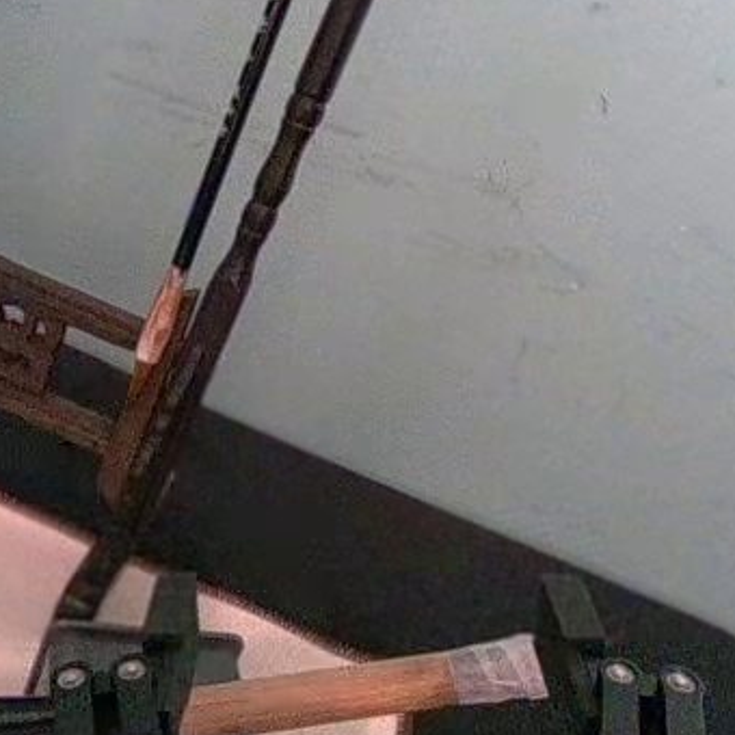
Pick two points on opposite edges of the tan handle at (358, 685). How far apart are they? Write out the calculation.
Physical size ≈ 1.2 cm
Edge pixels: (356, 667), (363, 718)
Size in pixels = √((363 - 356)² + (718 - 667)²) = 51 px
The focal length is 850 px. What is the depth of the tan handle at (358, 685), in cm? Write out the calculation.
Depth = focal length · physical size / size in pixels = 850 · 1.2 / 51 = 20.0 cm
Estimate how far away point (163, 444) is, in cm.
32.1
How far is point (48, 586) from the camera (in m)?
0.33
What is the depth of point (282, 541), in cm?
42.1
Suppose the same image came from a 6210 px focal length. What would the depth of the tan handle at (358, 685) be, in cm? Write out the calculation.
Depth = focal length · physical size / size in pixels = 6210 · 1.2 / 51 = 146.1 cm
